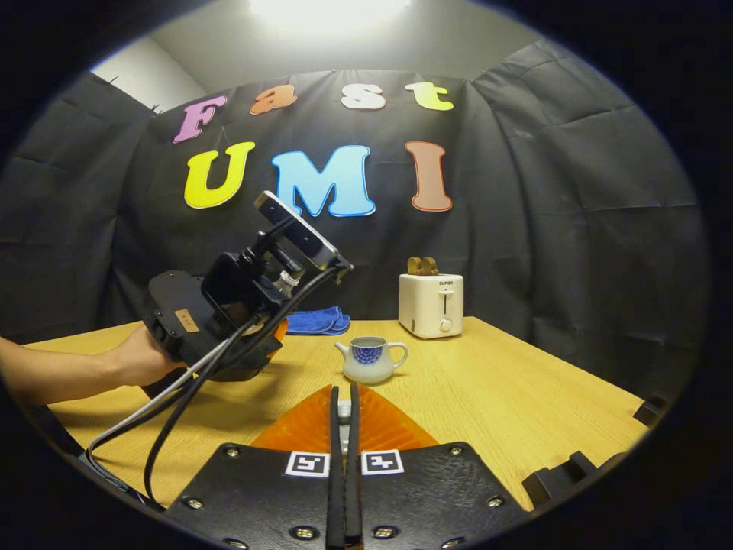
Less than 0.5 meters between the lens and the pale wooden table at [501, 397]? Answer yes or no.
Yes.
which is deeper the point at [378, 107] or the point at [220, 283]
The point at [378, 107].
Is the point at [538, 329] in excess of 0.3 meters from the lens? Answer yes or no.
Yes.
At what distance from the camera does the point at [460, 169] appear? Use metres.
Approx. 0.783 meters.
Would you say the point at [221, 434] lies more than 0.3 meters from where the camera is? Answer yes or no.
No.
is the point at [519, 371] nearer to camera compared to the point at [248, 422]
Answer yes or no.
No.
